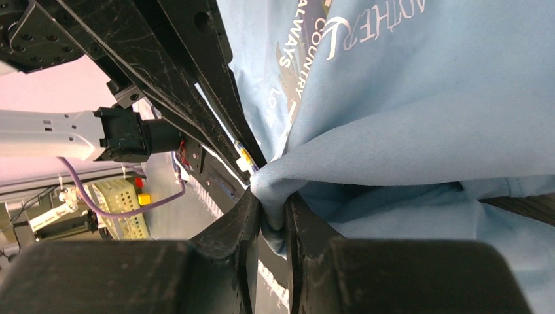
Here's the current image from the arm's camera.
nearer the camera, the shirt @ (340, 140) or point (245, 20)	the shirt @ (340, 140)
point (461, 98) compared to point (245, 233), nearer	point (245, 233)
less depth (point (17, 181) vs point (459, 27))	point (459, 27)
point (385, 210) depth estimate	0.166 m
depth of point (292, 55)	0.280 m
